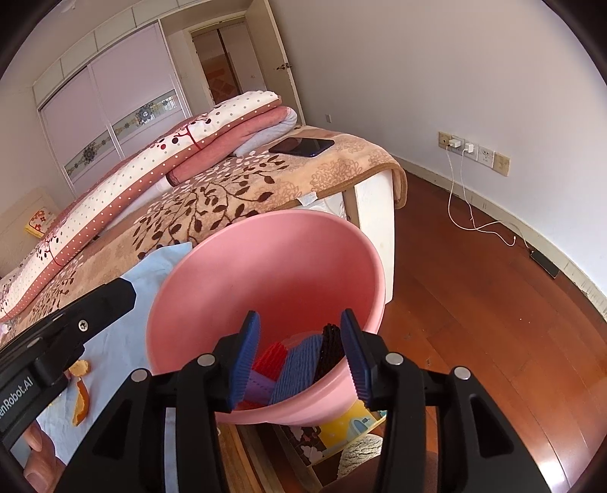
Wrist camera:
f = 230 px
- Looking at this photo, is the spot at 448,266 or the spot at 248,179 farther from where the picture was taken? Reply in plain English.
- The spot at 448,266 is the farther one.
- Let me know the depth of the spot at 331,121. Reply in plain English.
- Looks like 186.8cm.
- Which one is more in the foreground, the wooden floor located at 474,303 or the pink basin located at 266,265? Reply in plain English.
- The pink basin is in front.
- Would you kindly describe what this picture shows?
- A black two-fingered gripper is held in front of a pink bucket with some colorful items inside, in a bedroom with a bed, a wardrobe and a reddish-brown wooden floor.
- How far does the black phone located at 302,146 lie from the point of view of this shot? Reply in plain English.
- It's 46.2cm away.
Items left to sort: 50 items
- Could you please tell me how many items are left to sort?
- There are 50 items left to sort.
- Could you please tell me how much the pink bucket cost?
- Sorry, the photo can't tell me that.
